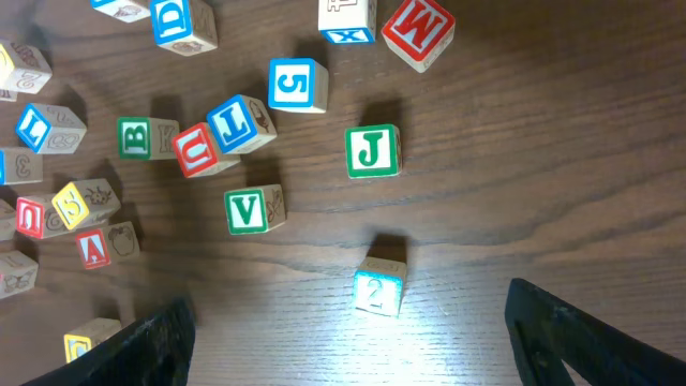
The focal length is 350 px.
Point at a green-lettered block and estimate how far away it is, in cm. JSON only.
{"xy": [372, 140], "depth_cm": 20.5}
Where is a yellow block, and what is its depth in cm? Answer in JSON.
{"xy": [70, 205], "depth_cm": 27.5}
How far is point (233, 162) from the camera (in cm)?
25.5
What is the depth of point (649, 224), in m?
0.20
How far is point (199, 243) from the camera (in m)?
0.28
